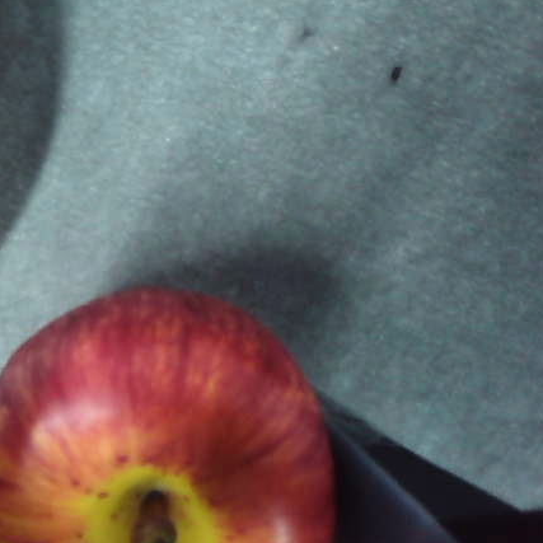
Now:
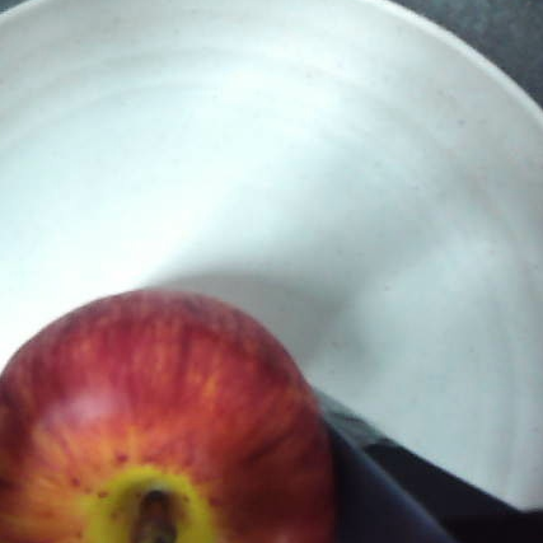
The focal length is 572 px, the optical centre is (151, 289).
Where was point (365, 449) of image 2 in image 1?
on the gripper
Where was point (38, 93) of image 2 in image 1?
out of view
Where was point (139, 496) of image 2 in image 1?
moved
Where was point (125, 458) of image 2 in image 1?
moved
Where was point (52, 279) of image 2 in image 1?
out of view
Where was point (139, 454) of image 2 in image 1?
moved
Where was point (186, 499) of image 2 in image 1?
moved
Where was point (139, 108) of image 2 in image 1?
out of view
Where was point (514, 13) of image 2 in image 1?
out of view
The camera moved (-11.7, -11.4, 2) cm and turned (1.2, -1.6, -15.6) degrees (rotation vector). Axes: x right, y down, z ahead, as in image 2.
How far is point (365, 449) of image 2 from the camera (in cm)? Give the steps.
Same point in image 1: it moves with the camera, so can't triangulate
Depth by eye ≈ 9.9 cm
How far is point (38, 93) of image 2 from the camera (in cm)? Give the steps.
Same point in image 1: out of view, so can't triangulate
Depth by eye ≈ 14.2 cm
